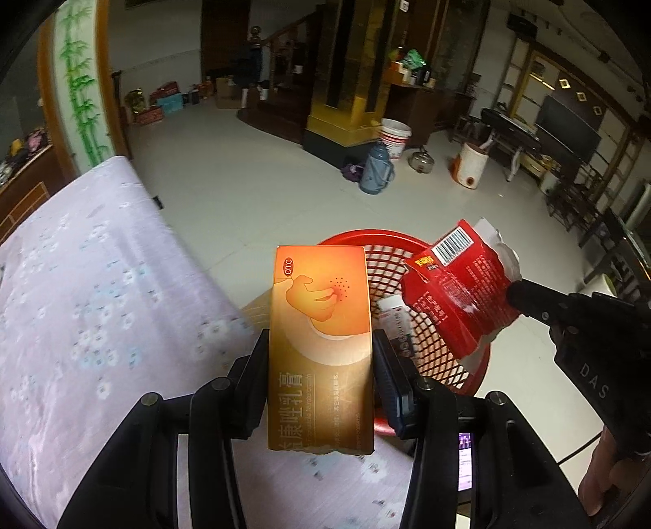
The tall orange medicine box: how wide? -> 45 mm wide.
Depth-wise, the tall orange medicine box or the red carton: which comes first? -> The tall orange medicine box is closer to the camera.
